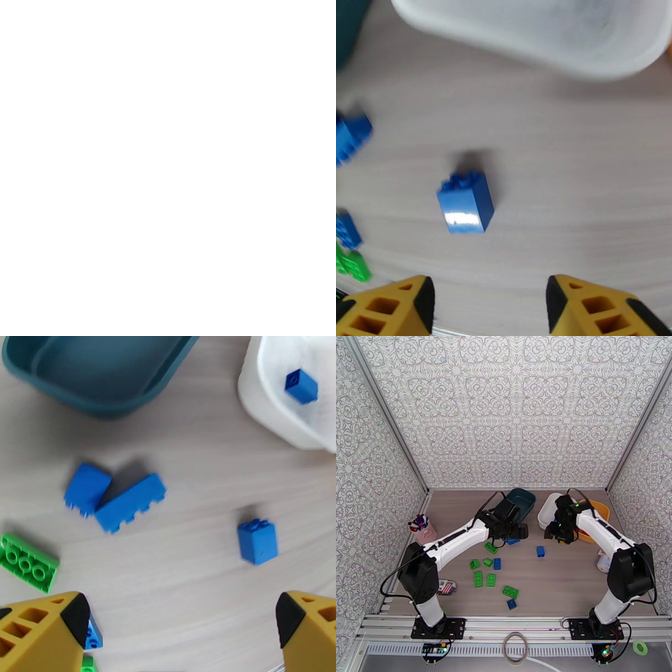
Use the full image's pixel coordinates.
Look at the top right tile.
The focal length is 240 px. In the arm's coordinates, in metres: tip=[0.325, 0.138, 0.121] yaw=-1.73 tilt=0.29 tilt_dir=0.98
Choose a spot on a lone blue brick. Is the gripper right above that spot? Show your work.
Lone blue brick: pixel (466, 202)
Where the gripper would land: (531, 187)
Gap right in the picture ~ -0.043 m
Gap up in the picture ~ -0.003 m
Picture right, in the arm's axes = (cos(yaw), sin(yaw)) = (cos(-1.73), sin(-1.73)) = (-0.159, -0.987)
Picture up, in the arm's axes = (-sin(yaw), cos(yaw)) = (0.987, -0.159)
Move = gap right * picture right + gap up * picture up = -0.043 * (-0.159, -0.987) + (-0.003) * (0.987, -0.159) = (0.004, 0.043) m
Target = tip + move = (0.325, 0.138) + (0.004, 0.043) = (0.329, 0.181) m
Length of the move = sqrt(0.004**2 + 0.043**2) = 0.043 m
Lined up (within 0.02 m)? 0.043 >= 0.02, so no
